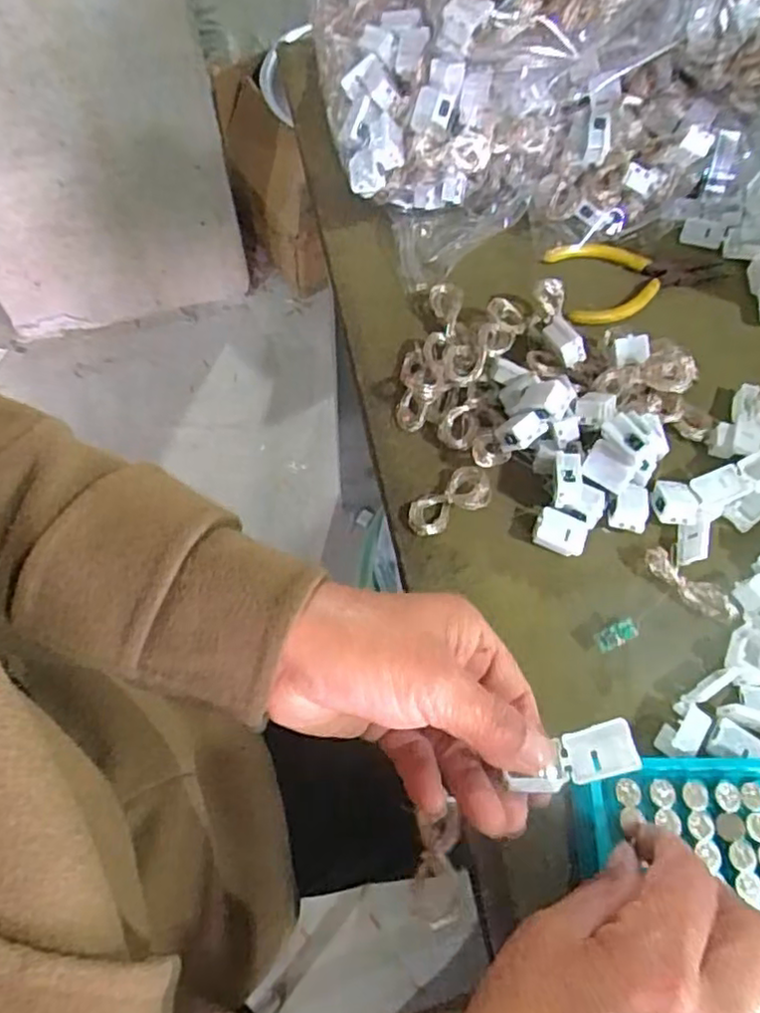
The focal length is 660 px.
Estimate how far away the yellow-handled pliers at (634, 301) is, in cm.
43.7
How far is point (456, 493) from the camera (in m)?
0.358
